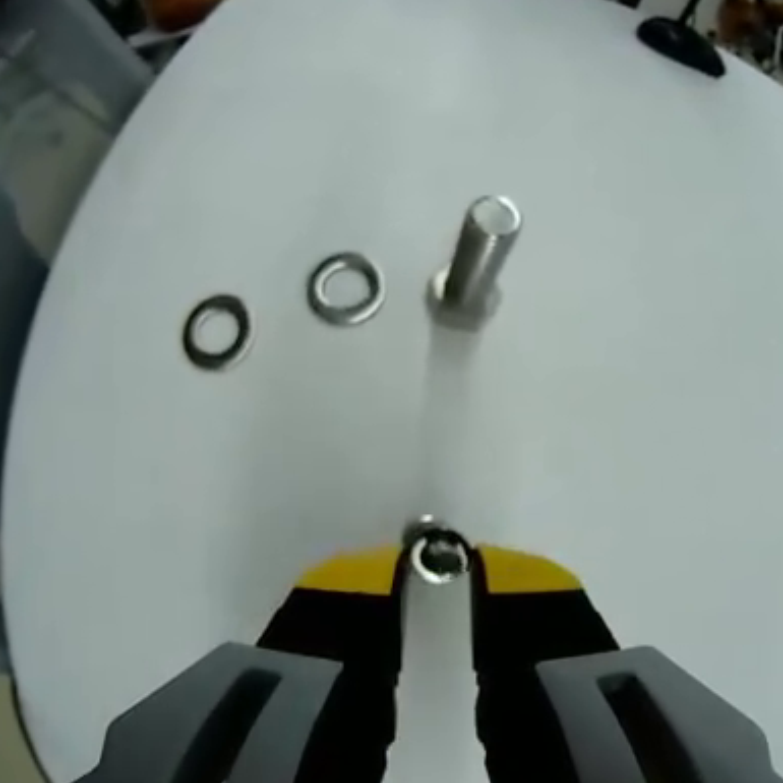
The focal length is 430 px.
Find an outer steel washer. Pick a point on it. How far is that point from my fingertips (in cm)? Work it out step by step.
Where the fingertips would meet: at (437, 556), depth ~ 12.5 cm
Outer steel washer: at (342, 261), depth ~ 19.3 cm
Ahead = object depth - fingertip depth = 19.3 - 12.5 = 6.8 cm
Right of the fingertips ~ -4.2 cm
Down from the fingertips ~ -10.7 cm
Straight-line distance = sqrt(ahead**2 + right**2 + down**2) = sqrt(6.8**2 + (-4.2)**2 + (-10.7)**2) = 13.4 cm
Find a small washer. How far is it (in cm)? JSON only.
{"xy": [230, 306], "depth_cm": 18.2}
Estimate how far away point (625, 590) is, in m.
0.16
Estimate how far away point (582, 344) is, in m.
0.19
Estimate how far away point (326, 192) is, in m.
0.21
